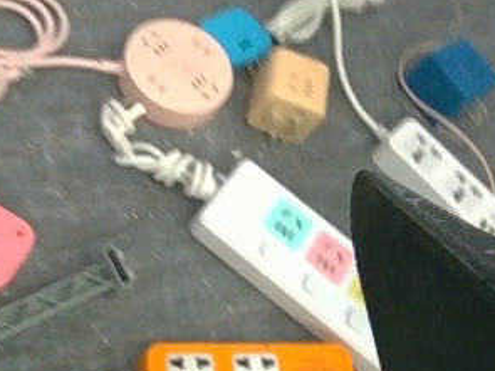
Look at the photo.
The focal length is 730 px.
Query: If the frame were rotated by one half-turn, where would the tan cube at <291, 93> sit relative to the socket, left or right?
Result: Left.
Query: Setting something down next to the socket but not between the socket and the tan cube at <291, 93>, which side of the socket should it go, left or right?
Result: Left.
